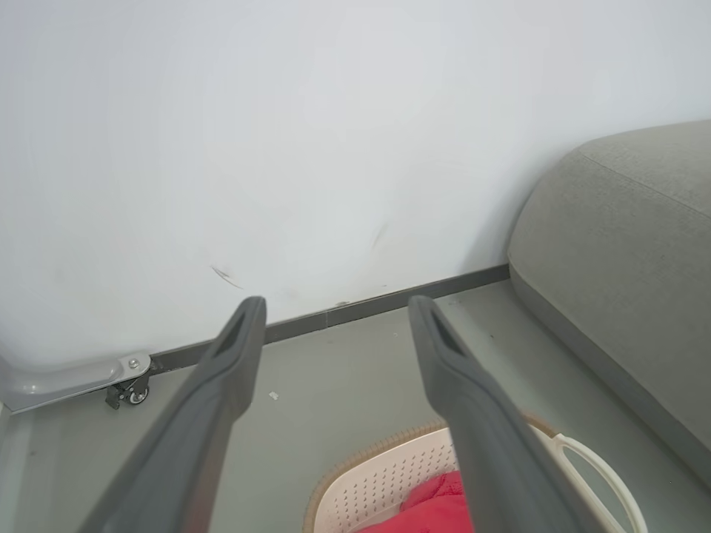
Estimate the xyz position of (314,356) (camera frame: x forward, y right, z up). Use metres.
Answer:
(0.643, -0.073, -0.159)

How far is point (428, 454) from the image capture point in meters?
0.411

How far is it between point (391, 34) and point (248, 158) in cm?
22.5

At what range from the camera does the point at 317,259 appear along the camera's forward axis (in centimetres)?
58.9

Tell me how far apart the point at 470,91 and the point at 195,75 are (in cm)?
35.0

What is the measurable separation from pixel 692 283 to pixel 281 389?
56.0 centimetres

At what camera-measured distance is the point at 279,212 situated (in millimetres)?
512

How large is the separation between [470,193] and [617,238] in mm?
221

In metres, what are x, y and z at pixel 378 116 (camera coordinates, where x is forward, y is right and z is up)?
(0.474, 0.029, 0.196)

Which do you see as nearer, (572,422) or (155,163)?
(155,163)

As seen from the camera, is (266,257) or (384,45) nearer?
(384,45)

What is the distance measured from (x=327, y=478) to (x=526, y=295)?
0.491 meters

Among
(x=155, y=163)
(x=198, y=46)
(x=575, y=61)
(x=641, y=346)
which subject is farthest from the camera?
(x=575, y=61)

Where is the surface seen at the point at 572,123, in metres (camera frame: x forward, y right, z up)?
(0.590, 0.354, 0.232)

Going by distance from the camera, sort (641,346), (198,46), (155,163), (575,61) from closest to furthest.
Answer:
(198,46) < (155,163) < (641,346) < (575,61)

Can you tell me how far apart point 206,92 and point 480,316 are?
23.76 inches

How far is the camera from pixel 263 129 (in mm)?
433

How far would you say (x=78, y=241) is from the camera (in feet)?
1.427

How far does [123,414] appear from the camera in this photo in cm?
55.7

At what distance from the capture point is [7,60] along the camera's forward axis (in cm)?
30.8

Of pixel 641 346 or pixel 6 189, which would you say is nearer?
pixel 6 189

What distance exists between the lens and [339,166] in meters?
0.500

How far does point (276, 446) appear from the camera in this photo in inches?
20.66
